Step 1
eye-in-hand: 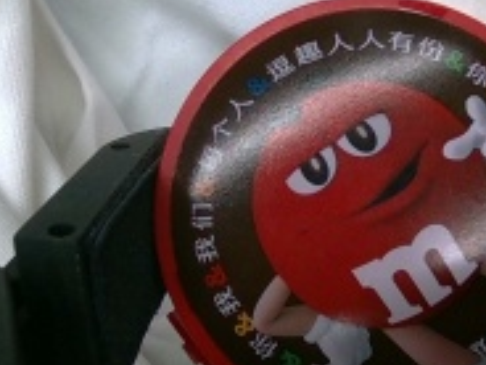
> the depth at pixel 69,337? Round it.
Roughly 7 cm from the viewpoint.
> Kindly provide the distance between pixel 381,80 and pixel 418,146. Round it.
Looks like 1 cm.
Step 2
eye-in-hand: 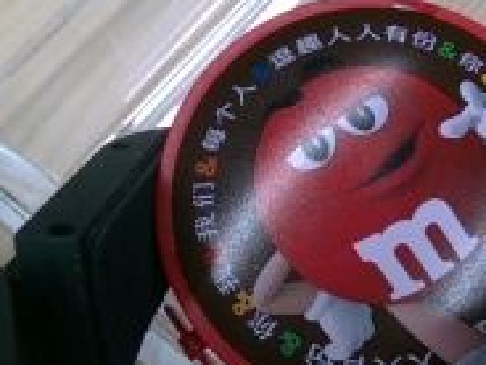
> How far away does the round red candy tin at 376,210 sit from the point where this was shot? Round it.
Roughly 7 cm.
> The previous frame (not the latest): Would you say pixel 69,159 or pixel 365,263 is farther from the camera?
Pixel 69,159 is the farther one.
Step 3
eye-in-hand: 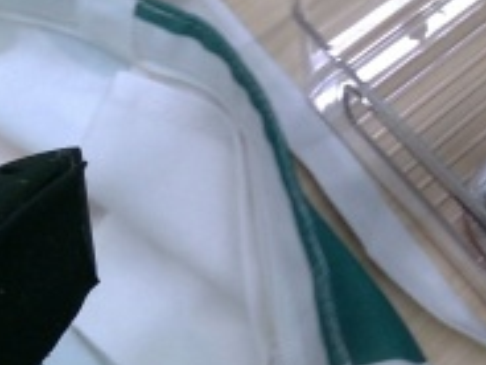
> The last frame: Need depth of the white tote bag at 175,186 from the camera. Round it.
About 22 cm.
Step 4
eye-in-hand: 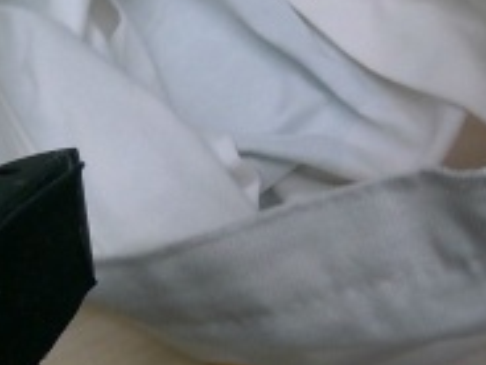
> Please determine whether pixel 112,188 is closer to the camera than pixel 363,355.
No.
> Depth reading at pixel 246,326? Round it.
14 cm.
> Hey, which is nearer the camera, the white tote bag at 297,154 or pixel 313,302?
Pixel 313,302 is the nearer one.
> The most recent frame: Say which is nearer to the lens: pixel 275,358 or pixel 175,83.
Pixel 275,358 is nearer the lens.
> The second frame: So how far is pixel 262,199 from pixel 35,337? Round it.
About 3 cm apart.
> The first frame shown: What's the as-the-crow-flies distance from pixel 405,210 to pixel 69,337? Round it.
Roughly 4 cm.
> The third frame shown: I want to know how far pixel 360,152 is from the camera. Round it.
The depth is 26 cm.
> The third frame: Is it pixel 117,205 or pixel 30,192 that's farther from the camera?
The more distant is pixel 117,205.
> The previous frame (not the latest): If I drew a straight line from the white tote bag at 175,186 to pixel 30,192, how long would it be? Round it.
Roughly 14 cm.
